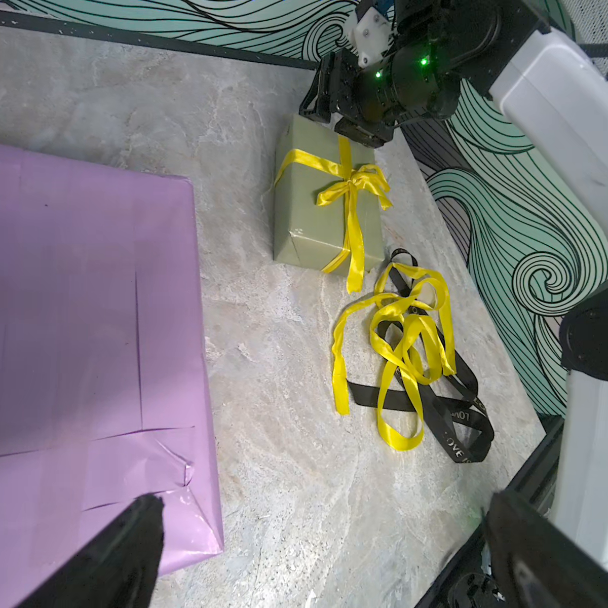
To avoid the purple gift box seen at column 30, row 406, the gripper should sidestep right.
The side of the image the purple gift box seen at column 30, row 406 must move toward to reach the yellow ribbon seen at column 368, row 178 is the right.
compared to the purple gift box seen at column 30, row 406, the olive-green box seen at column 310, row 226 is more to the right in this shot.
The way the yellow ribbon seen at column 368, row 178 must go, vertically in the frame, to land at the purple gift box seen at column 30, row 406 is down.
versus the purple gift box seen at column 30, row 406, the olive-green box seen at column 310, row 226 in camera depth: farther
The answer for where the olive-green box seen at column 310, row 226 is vertically in the image relative to the purple gift box seen at column 30, row 406 is up.
the depth move for the yellow ribbon seen at column 368, row 178 to reach the purple gift box seen at column 30, row 406, relative to the camera, is closer
